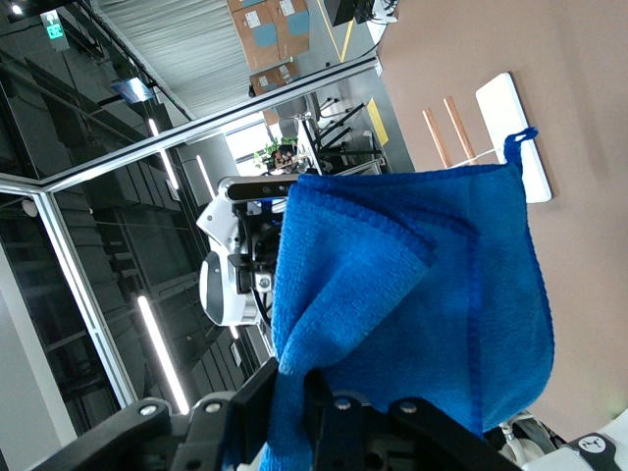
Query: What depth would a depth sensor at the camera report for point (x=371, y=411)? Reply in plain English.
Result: 0.113 metres from the camera.
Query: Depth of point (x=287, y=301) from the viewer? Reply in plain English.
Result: 0.147 metres or so.
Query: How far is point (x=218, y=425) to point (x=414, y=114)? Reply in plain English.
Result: It's about 1.159 metres.
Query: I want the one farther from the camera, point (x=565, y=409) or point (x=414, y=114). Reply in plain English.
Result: The farther one is point (x=414, y=114).
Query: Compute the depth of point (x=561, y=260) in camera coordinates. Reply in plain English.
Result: It's 0.717 metres away.
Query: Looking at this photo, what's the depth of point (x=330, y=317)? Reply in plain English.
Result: Somewhere near 0.142 metres.
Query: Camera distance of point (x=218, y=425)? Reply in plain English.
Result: Looks like 0.103 metres.
